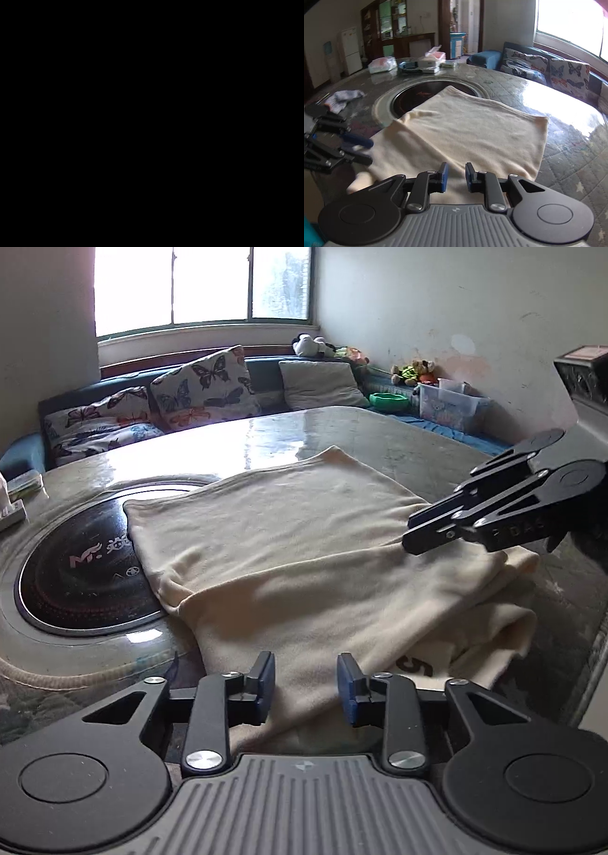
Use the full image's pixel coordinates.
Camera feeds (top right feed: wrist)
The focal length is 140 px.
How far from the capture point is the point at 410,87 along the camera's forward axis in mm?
427

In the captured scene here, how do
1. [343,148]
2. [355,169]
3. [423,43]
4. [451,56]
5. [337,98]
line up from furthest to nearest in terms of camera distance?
[451,56] → [423,43] → [337,98] → [355,169] → [343,148]

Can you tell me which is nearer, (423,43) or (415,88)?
(415,88)

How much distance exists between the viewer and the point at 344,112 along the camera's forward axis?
328 millimetres

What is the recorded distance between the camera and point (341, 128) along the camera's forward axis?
0.17m

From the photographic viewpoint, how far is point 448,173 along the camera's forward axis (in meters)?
0.18

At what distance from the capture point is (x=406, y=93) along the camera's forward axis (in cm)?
40.1

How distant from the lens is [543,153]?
22.2 cm

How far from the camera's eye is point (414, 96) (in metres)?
0.38

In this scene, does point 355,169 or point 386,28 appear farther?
point 386,28

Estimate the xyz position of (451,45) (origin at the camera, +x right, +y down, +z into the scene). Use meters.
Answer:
(-0.126, -1.954, 2.796)

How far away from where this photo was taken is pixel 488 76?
0.51 metres

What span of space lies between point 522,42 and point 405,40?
1933 mm

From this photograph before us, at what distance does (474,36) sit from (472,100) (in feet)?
15.24

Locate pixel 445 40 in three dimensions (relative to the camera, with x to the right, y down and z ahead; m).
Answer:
(-0.227, -1.727, 2.274)

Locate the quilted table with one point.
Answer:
[579, 171]

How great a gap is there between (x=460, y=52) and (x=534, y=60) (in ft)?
8.06

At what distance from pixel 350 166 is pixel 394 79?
16.01 inches
